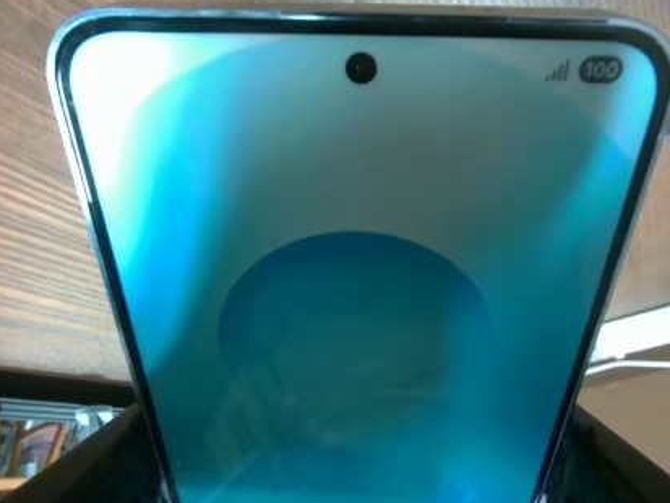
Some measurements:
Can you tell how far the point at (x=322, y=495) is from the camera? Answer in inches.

Approximately 3.8 in.

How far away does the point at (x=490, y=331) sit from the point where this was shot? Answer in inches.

Approximately 3.0 in.

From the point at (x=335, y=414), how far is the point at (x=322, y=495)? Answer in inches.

Approximately 0.8 in.

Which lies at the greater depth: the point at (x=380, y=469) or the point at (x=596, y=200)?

The point at (x=380, y=469).

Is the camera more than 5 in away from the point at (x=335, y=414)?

No.

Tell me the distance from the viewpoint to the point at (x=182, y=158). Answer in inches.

Approximately 2.6 in.

